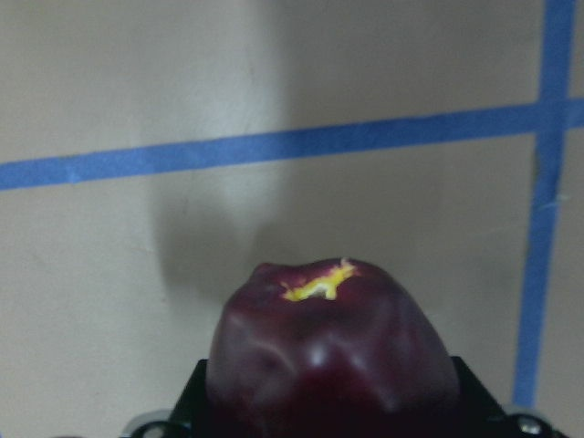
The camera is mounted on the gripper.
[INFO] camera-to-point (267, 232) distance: 161 mm
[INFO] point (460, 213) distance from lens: 153 mm
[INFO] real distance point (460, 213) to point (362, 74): 60 mm
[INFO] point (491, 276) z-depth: 161 mm
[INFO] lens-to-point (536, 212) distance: 155 mm
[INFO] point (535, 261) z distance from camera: 160 mm
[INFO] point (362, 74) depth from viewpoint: 141 mm
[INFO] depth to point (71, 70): 142 mm
